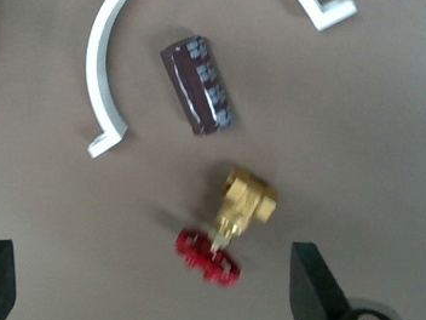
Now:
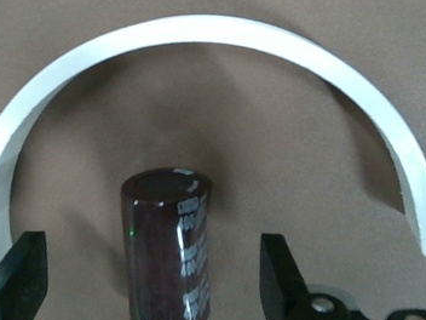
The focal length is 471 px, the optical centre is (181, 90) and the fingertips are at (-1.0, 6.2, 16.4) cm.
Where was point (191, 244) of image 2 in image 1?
[202, 64]
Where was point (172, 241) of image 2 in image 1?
[190, 65]
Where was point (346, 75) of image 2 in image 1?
out of view
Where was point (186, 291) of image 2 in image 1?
[206, 89]
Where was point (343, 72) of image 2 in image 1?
out of view
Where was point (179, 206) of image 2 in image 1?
[188, 46]
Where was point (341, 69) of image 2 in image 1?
out of view
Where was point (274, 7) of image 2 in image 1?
out of view
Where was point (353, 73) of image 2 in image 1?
out of view
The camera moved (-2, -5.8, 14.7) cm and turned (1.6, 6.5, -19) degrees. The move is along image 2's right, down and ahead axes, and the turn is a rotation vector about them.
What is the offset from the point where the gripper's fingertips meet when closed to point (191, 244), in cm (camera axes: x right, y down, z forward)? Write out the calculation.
In image 1: (202, 64)
Lens distortion: small
Corrected for the turn = (202, 64) rotated by (-1.6, -6.5, 19) degrees = (155, 76)
Shift in y = 76 − 244 = -168 px
Pixels from centre = 76 − 90 = -14 px
Depth = (focal length × move down − pixels from centre × move ahead) / shift = (471 × (-5.8) − (-14) × 14.7) / (-168) = (-2731.8 − (-205.8)) / (-168) = -2526 / (-168) = 15.0 cm
Right of the camera = (x − centre x) × depth / focal length = (191 − 181) × 15.0 / 471 = 0.3 cm
Down from the camera = (y − centre y) × depth / focal length = (244 − 90) × 15.0 / 471 = 4.9 cm
From the fingertips = (right, down, depth) − fingertips = (0.3, 4.9, 15.0) − (-1.0, 6.2, 16.4) = (1.3, -1.3, -1.4) cm
Is that point where the fingertips would close? maybe
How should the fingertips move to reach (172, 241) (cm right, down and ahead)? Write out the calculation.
In image 1: (190, 65)
Lens distortion: small
Corrected for the turn = (190, 65) rotated by (-1.6, -6.5, 19) degrees = (143, 73)
Shift in y = 73 − 241 = -168 px
Pixels from centre = 73 − 90 = -17 px
Depth = (focal length × move down − pixels from centre × move ahead) / shift = (471 × (-5.8) − (-17) × 14.7) / (-168) = (-2731.8 − (-249.9)) / (-168) = -2481.9 / (-168) = 14.8 cm
Right of the camera = (x − centre x) × depth / focal length = (172 − 181) × 14.8 / 471 = -0.3 cm
Down from the camera = (y − centre y) × depth / focal length = (241 − 90) × 14.8 / 471 = 4.7 cm
From the fingertips = (right, down, depth) − fingertips = (-0.3, 4.7, 14.8) − (-1.0, 6.2, 16.4) = (0.7, -1.5, -1.6) cm
Is that point where the fingertips would close? maybe
